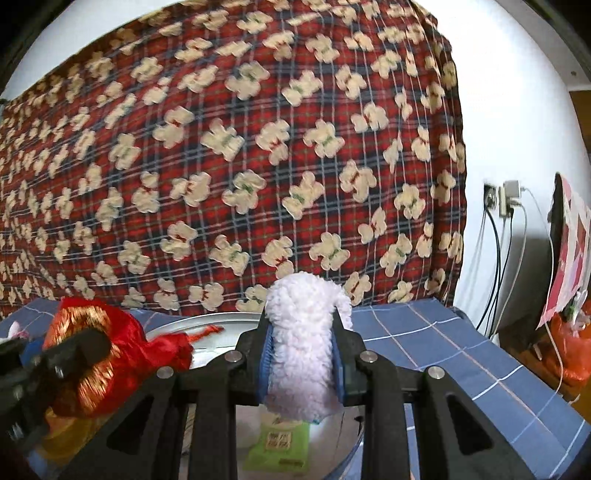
The direct distance between pixel [337, 74] and the green packet at [281, 443] works out to 55.9 cm.
As the crow flies, pixel [280, 91] to pixel [118, 225] is 39.7 cm.
Straight-line distance, pixel [360, 329] to pixel [179, 172]: 42.3 cm.
The distance from the camera to the green packet at [281, 443] is 13.8 cm.
Pixel [345, 359] appears at a camera distance of 7.8 cm.
Pixel [461, 298] and pixel [345, 359] sit about 62.6 cm from each other.
Pixel [360, 329] has a depth from the camera of 38.0 cm.
Along the camera's viewing axis, pixel [461, 298] is 51.2 cm out.
